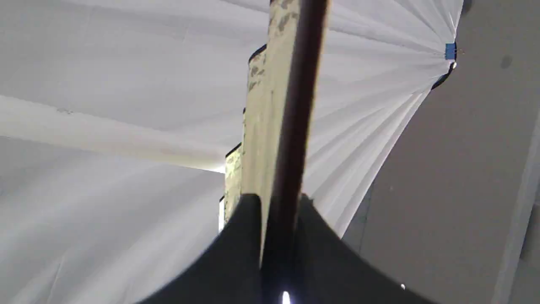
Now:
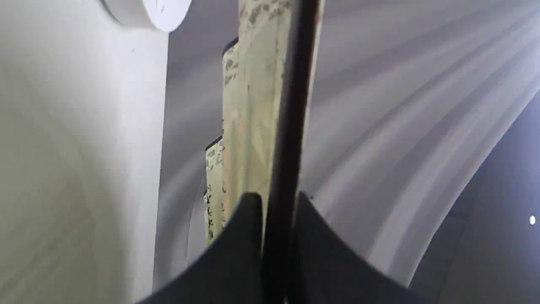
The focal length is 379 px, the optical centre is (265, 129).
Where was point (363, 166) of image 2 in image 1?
hidden
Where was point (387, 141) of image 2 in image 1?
hidden
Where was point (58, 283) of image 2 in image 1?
out of view
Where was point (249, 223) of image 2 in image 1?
on the gripper
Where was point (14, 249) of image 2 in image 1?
out of view
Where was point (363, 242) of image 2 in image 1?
out of view
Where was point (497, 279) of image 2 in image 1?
out of view
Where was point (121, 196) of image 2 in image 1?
out of view
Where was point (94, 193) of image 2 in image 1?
out of view
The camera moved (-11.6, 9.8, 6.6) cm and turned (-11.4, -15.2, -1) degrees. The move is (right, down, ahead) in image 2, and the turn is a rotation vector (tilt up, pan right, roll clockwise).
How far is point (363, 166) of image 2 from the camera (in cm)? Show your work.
Same point in image 1: hidden, so can't triangulate
Estimated depth ≈ 127.9 cm
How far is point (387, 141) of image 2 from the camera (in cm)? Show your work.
Same point in image 1: hidden, so can't triangulate
Estimated depth ≈ 125.3 cm
